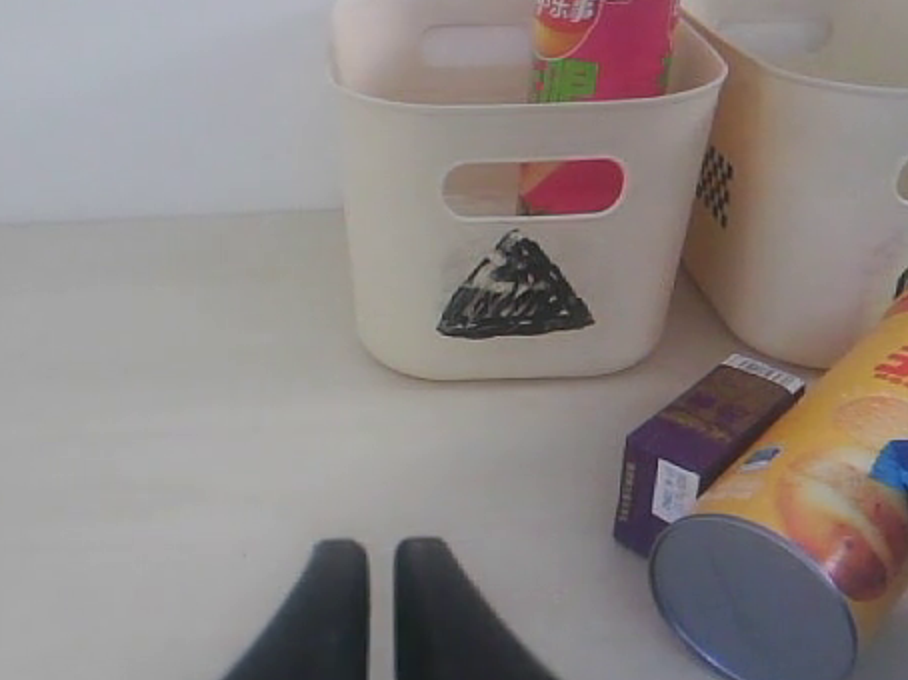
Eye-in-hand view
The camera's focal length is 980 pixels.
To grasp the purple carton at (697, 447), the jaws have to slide right.
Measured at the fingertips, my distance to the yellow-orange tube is 24.1cm.
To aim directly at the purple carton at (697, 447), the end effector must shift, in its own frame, down.
